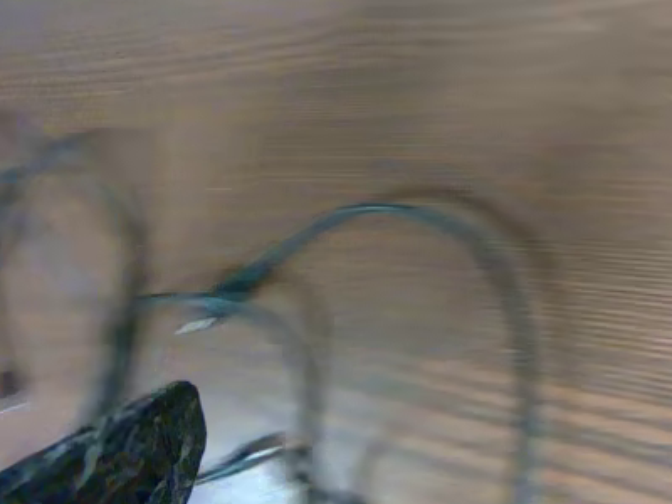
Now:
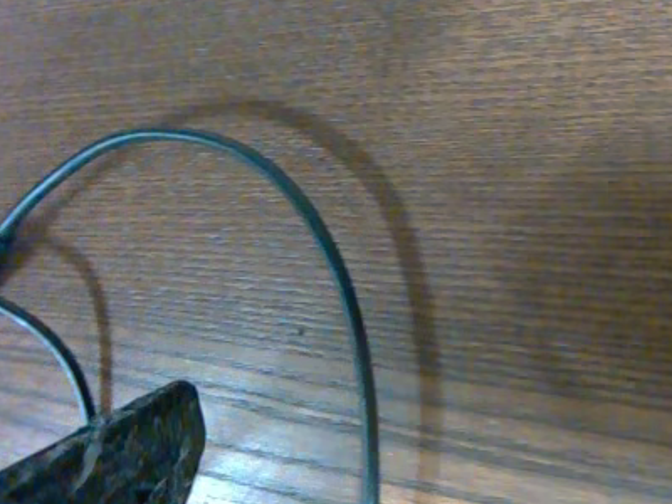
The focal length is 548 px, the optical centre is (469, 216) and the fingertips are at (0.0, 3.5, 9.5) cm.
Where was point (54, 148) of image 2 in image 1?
[298, 212]
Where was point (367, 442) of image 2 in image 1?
[519, 434]
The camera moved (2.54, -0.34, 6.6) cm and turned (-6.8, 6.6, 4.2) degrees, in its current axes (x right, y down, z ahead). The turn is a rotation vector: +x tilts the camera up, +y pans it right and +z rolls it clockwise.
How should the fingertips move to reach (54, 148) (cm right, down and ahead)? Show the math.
In image 1: (298, 212)
Lens distortion: small
With the camera's turn undone = (298, 212) rotated by (6.8, -6.6, -4.2) degrees = (222, 161)
Disparity in x = 222 - 54 = 168 px
Pixels from centre = 222 - 469 = -247 px
Depth = (focal length * move right - pixels from centre * move ahead) / disparity = (548 * 2.54 - (-247) * 6.6) / 168 = (1391.92 - (-1630.2)) / 168 = 3022.12 / 168 = 18.0 cm
Right of the camera ~ -13.8 cm
Down from the camera ~ -2.3 cm
Offset = (right, down, depth) - fingertips = (-13.8, -2.3, 18.0) - (0.0, 3.5, 9.5) = (-13.8, -5.8, 8.5) cm
Between the fingers? no
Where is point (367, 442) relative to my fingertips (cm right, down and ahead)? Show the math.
In image 1: (519, 434)
Lens distortion: small
With the camera's turn undone = (519, 434) rotated by (6.8, -6.6, -4.2) degrees = (468, 359)
Disparity in x = 468 - 367 = 101 px
Pixels from centre = 468 - 469 = -1 px
Depth = (focal length * move right - pixels from centre * move ahead) / disparity = (548 * 2.54 - (-1) * 6.6) / 101 = (1391.92 - (-6.6)) / 101 = 1398.52 / 101 = 13.8 cm
Right of the camera = (x - centre x) * depth / focal length = (367 - 469) * 13.8 / 548 = -2.6 cm
Down from the camera = (y - centre y) * depth / focal length = (442 - 216) * 13.8 / 548 = 5.7 cm
Offset = (right, down, depth) - fingertips = (-2.6, 5.7, 13.8) - (0.0, 3.5, 9.5) = (-2.6, 2.2, 4.3) cm
Between the fingers? no
